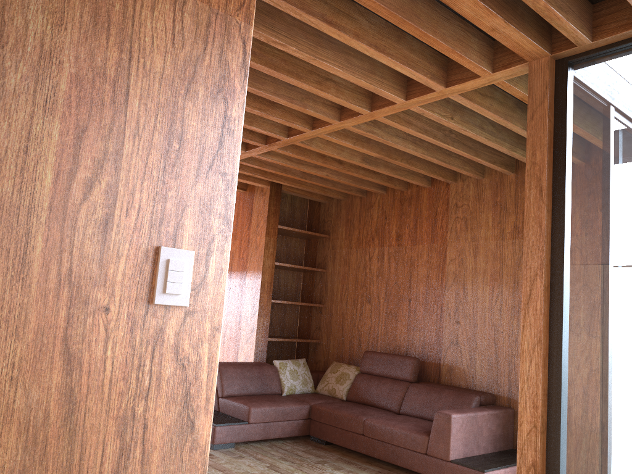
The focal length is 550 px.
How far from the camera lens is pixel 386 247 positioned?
210 inches

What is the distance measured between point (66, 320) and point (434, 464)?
3.15 m

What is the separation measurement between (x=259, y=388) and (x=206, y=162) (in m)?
3.84

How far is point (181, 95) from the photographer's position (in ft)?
4.08

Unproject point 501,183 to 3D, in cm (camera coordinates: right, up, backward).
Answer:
(144, 46, -448)

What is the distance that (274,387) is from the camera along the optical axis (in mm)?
4921

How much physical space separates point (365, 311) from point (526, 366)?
3.11 meters

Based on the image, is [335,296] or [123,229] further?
[335,296]

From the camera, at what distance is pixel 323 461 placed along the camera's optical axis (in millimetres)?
3964

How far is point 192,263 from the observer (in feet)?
4.05

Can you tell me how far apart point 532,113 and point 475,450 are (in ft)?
7.75

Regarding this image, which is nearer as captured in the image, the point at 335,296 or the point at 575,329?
the point at 575,329

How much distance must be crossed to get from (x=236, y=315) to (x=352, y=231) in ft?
4.88

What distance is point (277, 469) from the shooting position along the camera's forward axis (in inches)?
145

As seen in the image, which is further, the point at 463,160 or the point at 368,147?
the point at 463,160

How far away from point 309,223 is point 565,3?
14.2 feet

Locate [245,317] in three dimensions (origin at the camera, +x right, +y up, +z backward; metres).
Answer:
(-0.80, -0.78, -5.51)

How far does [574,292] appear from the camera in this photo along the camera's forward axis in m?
2.32

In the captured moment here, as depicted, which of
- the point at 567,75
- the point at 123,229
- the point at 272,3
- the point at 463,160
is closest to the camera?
the point at 123,229

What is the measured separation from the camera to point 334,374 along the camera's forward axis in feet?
16.8

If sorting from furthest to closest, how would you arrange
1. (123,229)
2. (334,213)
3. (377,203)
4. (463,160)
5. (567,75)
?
(334,213) > (377,203) > (463,160) > (567,75) > (123,229)

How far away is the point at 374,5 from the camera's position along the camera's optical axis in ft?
7.20

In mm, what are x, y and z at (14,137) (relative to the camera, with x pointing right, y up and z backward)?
(-577, 191, -1016)
